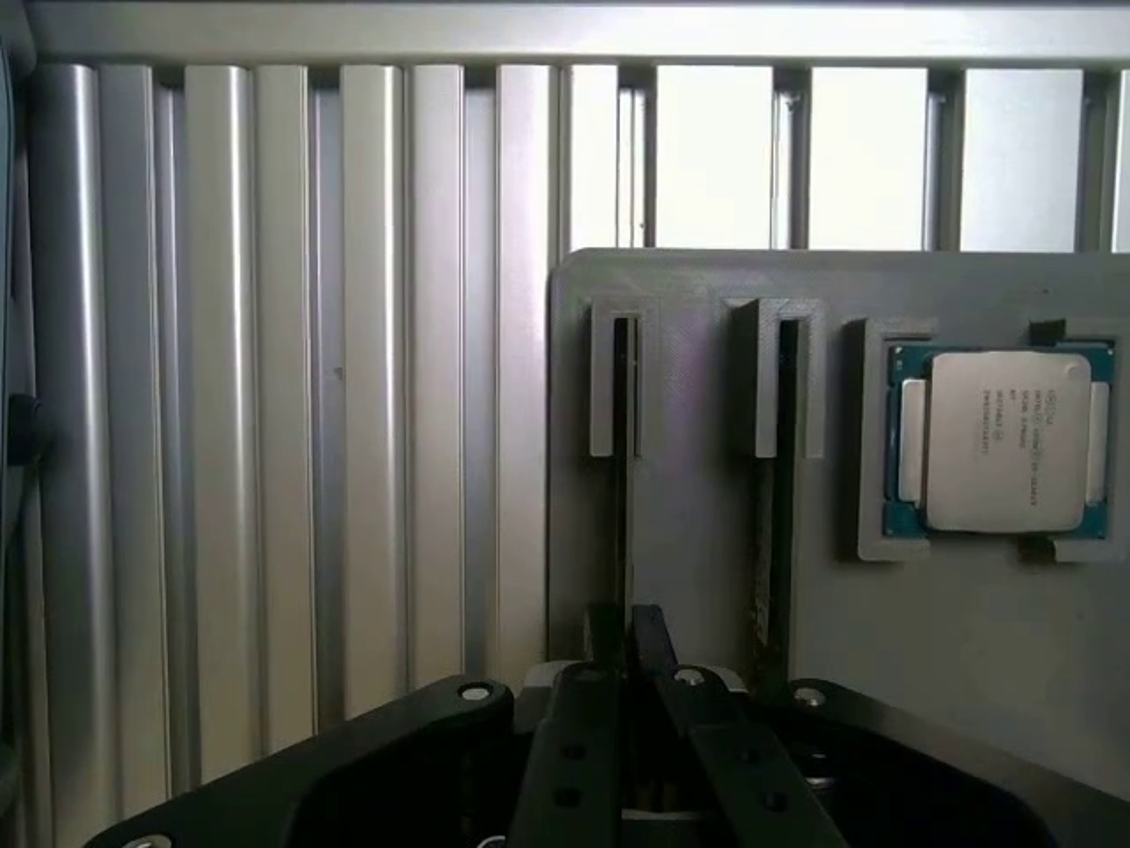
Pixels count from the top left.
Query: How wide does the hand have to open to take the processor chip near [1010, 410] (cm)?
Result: 3.8 cm.
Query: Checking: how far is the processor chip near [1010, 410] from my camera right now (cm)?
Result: 15.9 cm.
